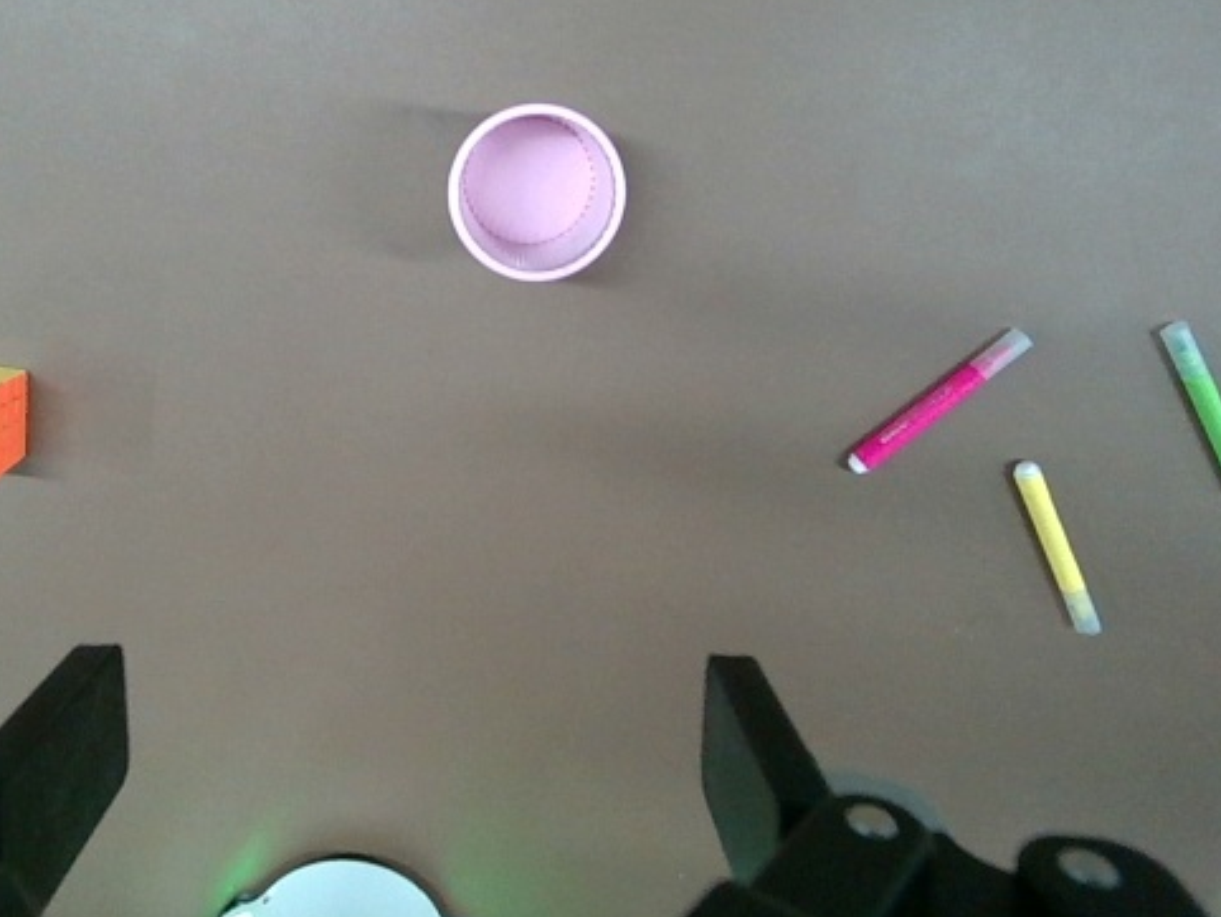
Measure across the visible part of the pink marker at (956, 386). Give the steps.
Physical size ≈ 13.7 cm
Opposite edges: (852, 470), (1024, 333)
Size in pixels = √((1024 − 852)² + (470 − 333)²) = 220 px
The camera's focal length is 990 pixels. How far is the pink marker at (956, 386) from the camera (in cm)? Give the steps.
Depth = focal length × physical size / size in pixels = 990 × 13.7 / 220 = 61.6 cm
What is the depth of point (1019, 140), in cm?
59.0
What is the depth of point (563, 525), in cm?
64.9
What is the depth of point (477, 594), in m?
0.661
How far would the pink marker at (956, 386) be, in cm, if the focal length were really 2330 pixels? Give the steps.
Depth = focal length × physical size / size in pixels = 2330 × 13.7 / 220 = 145.1 cm
